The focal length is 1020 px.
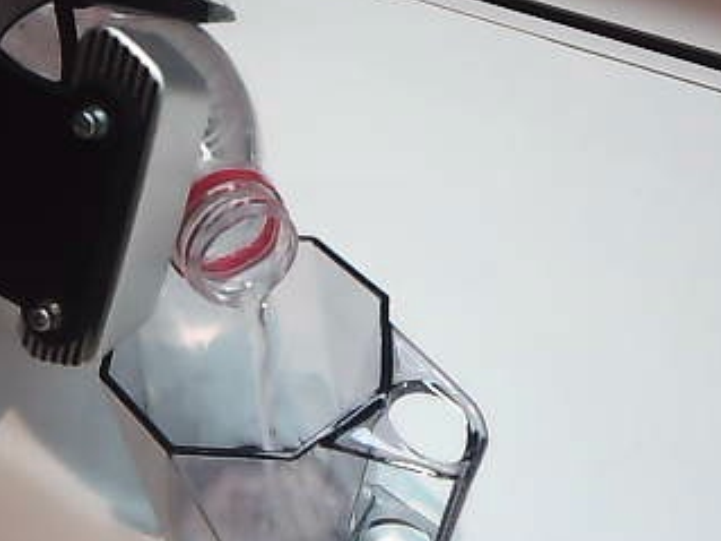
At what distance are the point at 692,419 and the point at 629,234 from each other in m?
0.094

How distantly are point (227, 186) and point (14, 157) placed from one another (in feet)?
0.161

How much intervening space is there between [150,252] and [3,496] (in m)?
0.174

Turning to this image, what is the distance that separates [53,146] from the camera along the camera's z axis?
0.689 ft

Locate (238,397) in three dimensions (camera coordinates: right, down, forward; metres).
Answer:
(-0.040, 0.041, 0.331)

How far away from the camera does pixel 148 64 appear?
0.196 meters

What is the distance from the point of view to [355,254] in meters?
0.439

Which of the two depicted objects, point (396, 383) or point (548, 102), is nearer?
point (396, 383)

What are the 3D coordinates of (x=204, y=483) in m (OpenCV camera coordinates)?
(-0.042, 0.057, 0.275)

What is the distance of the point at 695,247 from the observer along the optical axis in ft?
1.475

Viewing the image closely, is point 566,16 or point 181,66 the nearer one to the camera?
point 181,66

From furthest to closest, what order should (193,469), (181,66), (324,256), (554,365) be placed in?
(554,365), (324,256), (193,469), (181,66)

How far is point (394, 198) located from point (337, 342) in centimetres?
16.0

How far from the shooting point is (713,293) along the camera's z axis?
43.3cm

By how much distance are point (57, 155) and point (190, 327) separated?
11.2 centimetres

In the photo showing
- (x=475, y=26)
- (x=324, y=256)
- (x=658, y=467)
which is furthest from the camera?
(x=475, y=26)

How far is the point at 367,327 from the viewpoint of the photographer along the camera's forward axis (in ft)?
0.979

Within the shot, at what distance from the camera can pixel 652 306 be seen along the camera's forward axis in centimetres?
42.7

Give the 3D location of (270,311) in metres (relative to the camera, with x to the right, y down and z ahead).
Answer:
(-0.028, 0.013, 0.320)

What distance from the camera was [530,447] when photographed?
0.378 meters

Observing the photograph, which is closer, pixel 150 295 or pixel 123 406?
pixel 150 295

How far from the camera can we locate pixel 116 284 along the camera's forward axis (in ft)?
0.709

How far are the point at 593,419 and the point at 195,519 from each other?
0.162 meters
